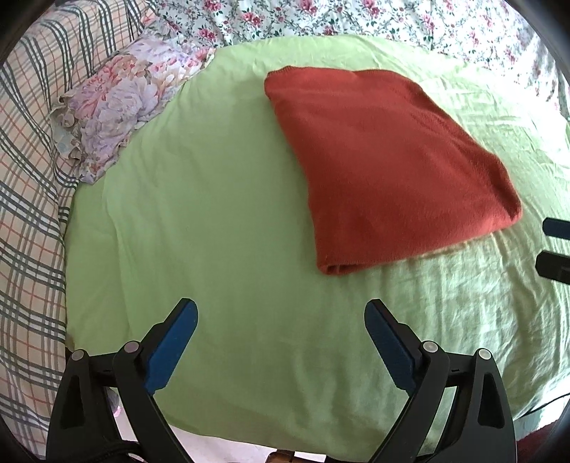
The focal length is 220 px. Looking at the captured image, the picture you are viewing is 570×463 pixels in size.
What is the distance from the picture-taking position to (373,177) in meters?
0.164

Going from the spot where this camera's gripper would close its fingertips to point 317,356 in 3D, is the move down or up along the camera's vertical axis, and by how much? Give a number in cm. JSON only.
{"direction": "down", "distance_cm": 5.2}

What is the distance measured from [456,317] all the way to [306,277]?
140 mm

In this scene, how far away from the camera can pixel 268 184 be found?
0.229m

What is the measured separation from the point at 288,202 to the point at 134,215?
0.207 m

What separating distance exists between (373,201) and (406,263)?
0.202ft

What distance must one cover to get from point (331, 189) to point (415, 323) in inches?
5.00

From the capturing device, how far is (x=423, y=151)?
0.174m

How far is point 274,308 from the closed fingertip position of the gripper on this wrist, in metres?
0.044

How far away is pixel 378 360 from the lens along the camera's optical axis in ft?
0.451

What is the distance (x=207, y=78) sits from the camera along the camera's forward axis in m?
0.378

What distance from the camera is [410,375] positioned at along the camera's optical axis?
0.059 meters

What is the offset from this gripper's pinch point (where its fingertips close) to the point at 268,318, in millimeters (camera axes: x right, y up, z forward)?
(-9, -26, 37)

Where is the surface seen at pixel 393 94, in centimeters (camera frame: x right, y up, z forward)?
(15.7, 20.5, 22.6)

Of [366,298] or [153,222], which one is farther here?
[153,222]

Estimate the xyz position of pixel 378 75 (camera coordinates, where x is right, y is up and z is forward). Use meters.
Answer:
(0.153, 0.262, 0.249)

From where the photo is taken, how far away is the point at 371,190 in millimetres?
160

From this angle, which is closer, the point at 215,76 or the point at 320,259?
the point at 320,259

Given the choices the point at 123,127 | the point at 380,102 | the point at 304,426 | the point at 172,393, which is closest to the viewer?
the point at 304,426

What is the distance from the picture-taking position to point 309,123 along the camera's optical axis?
0.666 feet

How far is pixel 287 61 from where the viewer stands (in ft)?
1.121

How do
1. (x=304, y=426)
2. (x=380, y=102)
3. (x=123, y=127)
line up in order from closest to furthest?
(x=304, y=426)
(x=380, y=102)
(x=123, y=127)

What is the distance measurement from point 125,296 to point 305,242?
206 mm

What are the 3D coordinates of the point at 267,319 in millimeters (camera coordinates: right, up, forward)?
(-11, -62, 167)

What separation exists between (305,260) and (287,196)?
71mm

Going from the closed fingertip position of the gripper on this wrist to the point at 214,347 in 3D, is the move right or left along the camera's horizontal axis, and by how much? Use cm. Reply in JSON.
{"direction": "left", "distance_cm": 5.6}

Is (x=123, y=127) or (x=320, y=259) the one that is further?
(x=123, y=127)
